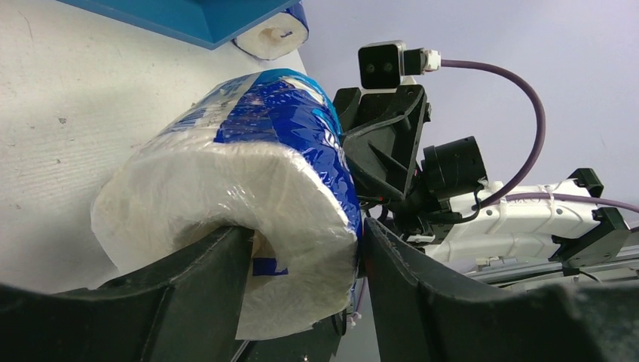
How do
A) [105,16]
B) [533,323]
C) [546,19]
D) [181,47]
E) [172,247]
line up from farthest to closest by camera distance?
[546,19] > [181,47] > [105,16] > [172,247] > [533,323]

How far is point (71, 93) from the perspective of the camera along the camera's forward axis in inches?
9.45

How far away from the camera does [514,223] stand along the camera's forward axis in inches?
15.78

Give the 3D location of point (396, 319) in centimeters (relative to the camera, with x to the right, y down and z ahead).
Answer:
(2.1, 3.5, 8.5)

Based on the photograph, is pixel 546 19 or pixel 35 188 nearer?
pixel 35 188

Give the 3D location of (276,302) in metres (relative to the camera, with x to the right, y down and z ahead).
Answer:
(-0.017, 0.049, 0.135)

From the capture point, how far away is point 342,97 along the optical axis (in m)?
0.30

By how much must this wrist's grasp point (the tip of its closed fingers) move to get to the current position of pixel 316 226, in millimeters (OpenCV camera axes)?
(5, -2, -34)

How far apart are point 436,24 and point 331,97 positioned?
0.888 feet

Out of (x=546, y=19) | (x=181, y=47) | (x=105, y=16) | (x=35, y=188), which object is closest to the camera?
(x=35, y=188)

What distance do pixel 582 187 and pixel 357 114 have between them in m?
0.33

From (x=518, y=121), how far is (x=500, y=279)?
332mm

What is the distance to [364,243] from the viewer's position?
13.2cm

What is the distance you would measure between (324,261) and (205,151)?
0.193ft

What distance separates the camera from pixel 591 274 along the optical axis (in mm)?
522

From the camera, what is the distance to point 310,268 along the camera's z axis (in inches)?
4.97

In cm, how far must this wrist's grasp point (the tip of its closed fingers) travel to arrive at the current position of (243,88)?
6.9

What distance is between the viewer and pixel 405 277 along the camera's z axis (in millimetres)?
79

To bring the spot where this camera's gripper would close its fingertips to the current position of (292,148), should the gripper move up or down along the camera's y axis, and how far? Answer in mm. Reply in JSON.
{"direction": "up", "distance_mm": 29}

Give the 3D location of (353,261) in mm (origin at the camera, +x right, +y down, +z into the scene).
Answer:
(14, 30, 127)

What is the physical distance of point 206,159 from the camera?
0.11 m

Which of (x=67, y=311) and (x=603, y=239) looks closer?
(x=67, y=311)

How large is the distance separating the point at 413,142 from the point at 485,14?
0.56m

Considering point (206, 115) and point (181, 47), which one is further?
point (181, 47)

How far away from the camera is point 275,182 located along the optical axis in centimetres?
10.9

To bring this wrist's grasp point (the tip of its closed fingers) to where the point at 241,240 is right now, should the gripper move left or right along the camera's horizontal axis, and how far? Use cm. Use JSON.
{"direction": "left", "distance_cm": 2.4}

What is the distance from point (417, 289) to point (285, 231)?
2.27 inches
